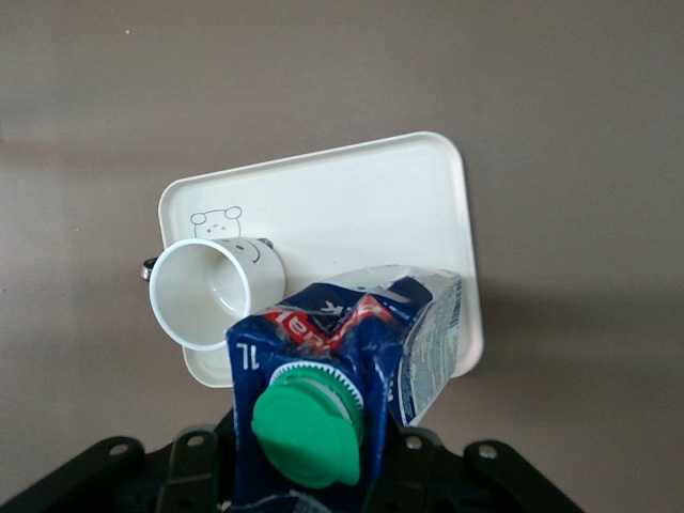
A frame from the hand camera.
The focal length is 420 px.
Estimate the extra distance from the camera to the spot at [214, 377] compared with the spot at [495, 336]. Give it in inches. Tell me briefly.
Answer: Around 3.1 inches deeper.
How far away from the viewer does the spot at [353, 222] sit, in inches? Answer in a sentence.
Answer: I'd say 15.4 inches.
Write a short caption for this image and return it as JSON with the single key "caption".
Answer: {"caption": "A blue carton with a green cap beside a white mug and a white tray"}
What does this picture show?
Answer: A robot gripper holds a dark blue carton with a green cap near a white mug, above a white tray on a plain grey-brown surface.
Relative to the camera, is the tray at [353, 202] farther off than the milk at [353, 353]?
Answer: yep
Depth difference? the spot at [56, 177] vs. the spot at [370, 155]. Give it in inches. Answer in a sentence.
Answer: I'd say 4.0 inches.
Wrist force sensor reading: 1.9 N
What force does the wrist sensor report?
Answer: The wrist sensor reports a force of 1.9 N.
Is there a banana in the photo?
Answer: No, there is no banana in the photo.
